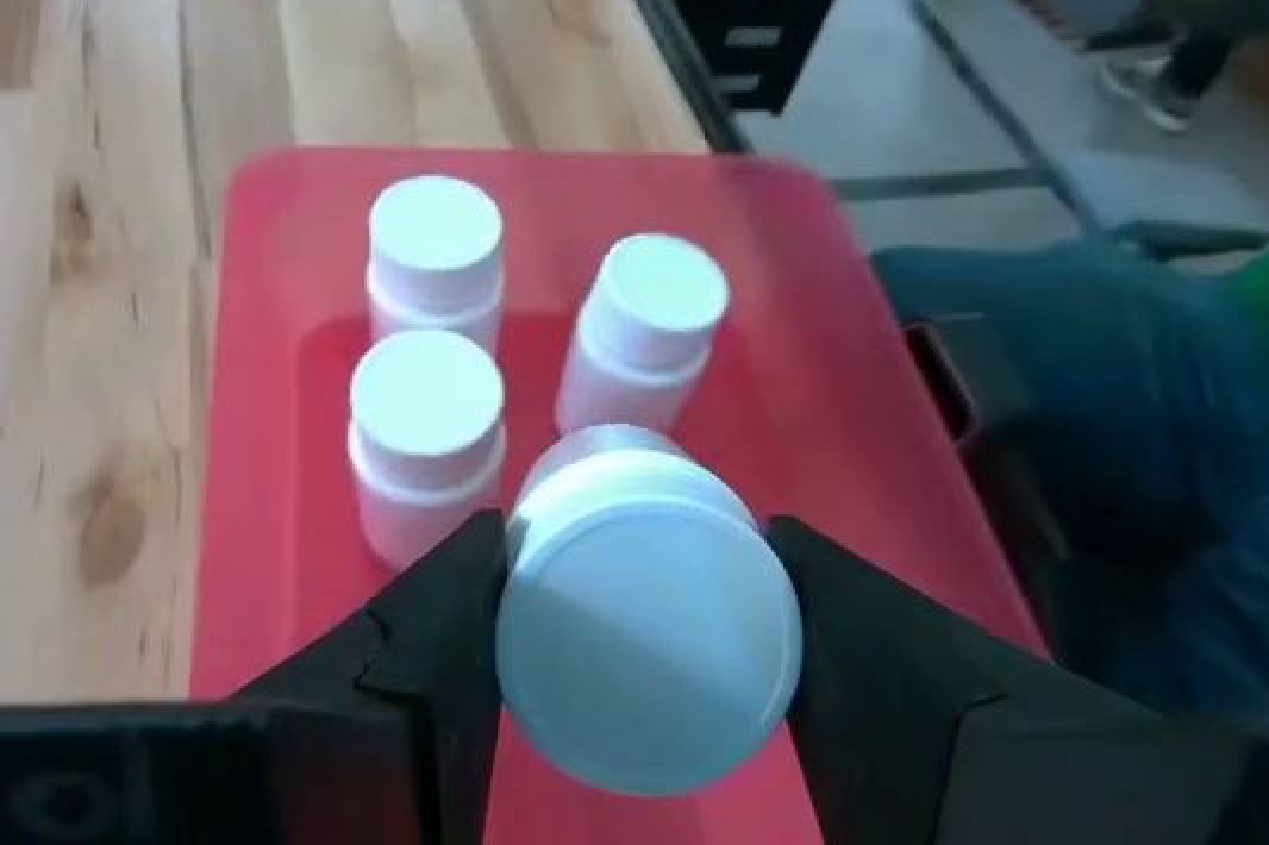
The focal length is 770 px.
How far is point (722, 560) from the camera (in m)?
0.087
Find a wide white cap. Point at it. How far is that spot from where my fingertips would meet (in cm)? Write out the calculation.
Where the fingertips would meet: pixel (648, 557), depth: about 11.0 cm
Wide white cap: pixel (424, 384), depth: about 18.8 cm
Forward = object depth - fingertip depth = 18.8 - 11.0 = 7.8 cm
Right of the fingertips: about -4.7 cm
Down from the fingertips: about -2.8 cm
Distance = sqrt(forward^2 + right^2 + down^2) = sqrt(7.8^2 + (-4.7)^2 + (-2.8)^2) = 9.5 cm
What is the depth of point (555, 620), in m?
0.087
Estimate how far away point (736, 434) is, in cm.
28.7
